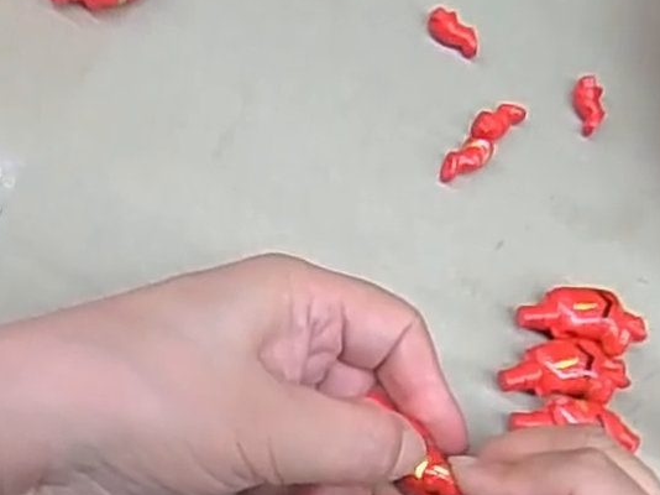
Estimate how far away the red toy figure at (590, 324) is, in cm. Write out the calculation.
Edge pixels: (522, 304), (643, 341)
Real size ≈ 3.9 cm
Size in pixels = √((643 - 522)² + (341 - 304)²) = 127 px
Focal length ≈ 930 px
Distance from the camera = focal length × real size / size in pixels = 930 × 3.9 / 127 = 28.6 cm
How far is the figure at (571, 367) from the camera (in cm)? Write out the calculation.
Edge pixels: (501, 369), (630, 383)
Real size ≈ 3.9 cm
Size in pixels = √((630 - 501)² + (383 - 369)²) = 130 px
Distance from the camera = focal length × real size / size in pixels = 930 × 3.9 / 130 = 27.9 cm
